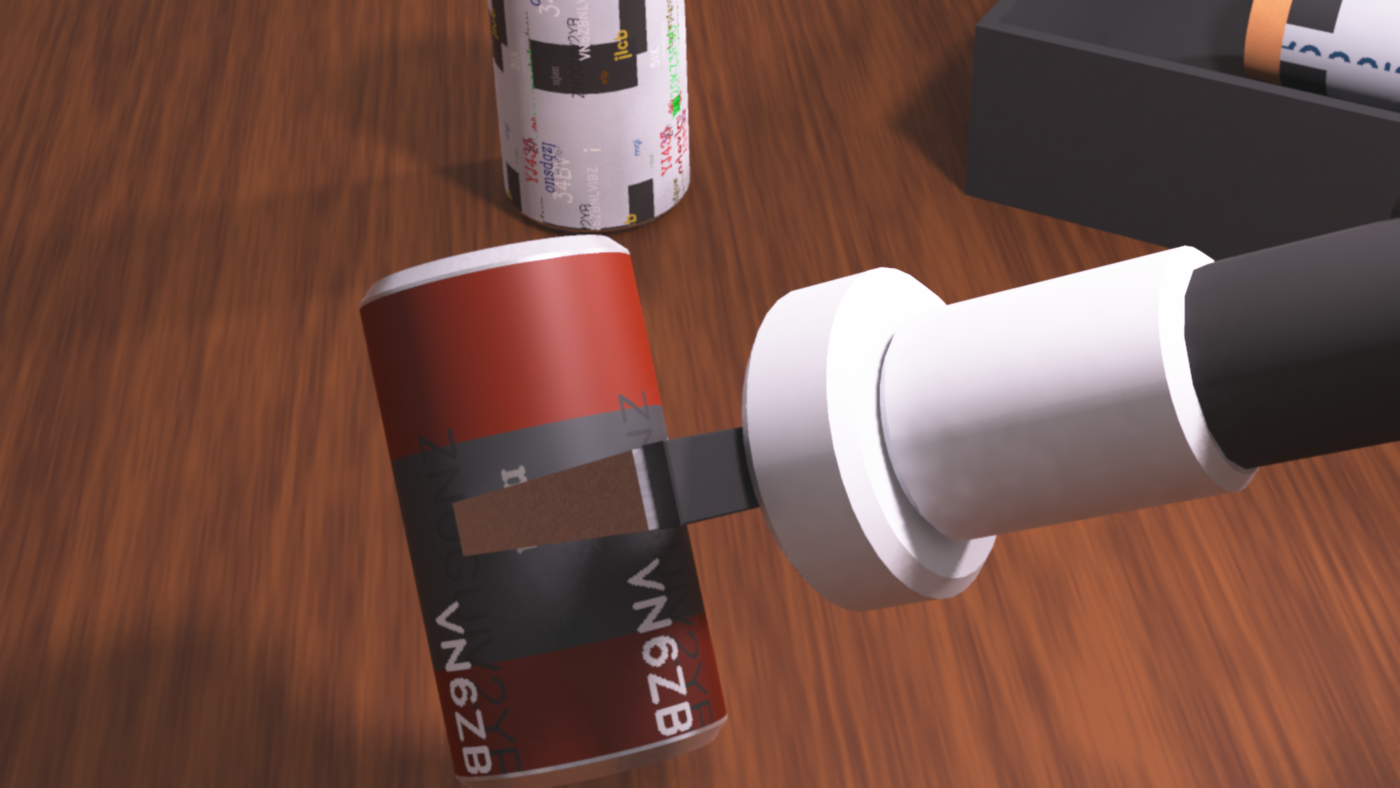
range to the can at pixel (x=556, y=616): 480 mm.
extra camera distance the spot at pixel (x=422, y=667) compared to the spot at pixel (x=581, y=509): 211 mm.
distance from camera to the spot at pixel (x=1354, y=58): 864 mm.
